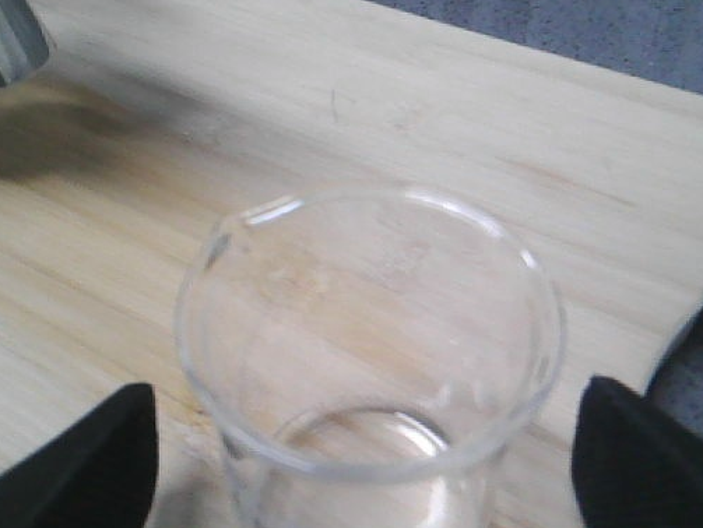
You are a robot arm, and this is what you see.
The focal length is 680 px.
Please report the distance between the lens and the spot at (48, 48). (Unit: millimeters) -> Around 188 millimeters.
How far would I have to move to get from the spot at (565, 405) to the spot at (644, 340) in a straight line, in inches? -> Around 1.1 inches.
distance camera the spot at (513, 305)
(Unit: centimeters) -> Around 16.3 centimeters.
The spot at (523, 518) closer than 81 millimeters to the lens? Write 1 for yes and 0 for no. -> 0
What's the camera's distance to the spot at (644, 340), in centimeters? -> Around 15.6 centimeters.
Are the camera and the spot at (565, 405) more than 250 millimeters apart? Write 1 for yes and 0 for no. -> 0
